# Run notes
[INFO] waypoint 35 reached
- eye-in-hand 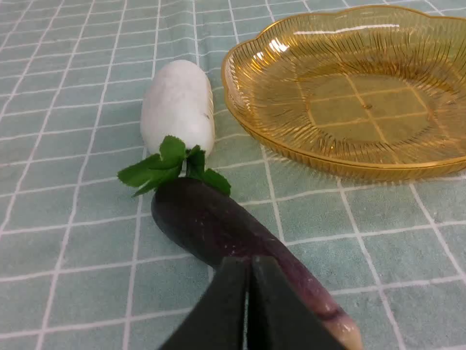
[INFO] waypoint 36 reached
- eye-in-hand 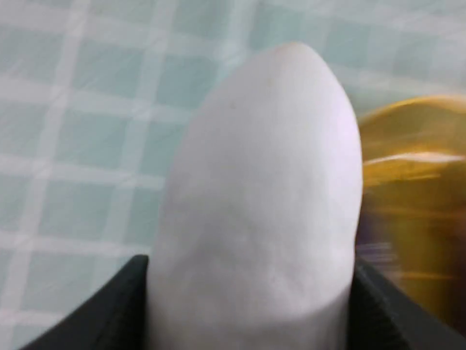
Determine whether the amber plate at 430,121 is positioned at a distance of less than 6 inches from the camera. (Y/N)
N
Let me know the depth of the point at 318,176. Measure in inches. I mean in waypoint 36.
approx. 3.8 inches
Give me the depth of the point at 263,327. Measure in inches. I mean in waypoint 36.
approx. 3.6 inches
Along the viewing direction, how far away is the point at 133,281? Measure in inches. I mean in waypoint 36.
approx. 3.9 inches
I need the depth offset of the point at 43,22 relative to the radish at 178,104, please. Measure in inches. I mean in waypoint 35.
approx. 10.6 inches
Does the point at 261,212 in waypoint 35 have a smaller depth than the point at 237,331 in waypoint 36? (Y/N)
N
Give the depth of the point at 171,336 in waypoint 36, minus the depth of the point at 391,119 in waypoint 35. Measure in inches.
-10.5 inches
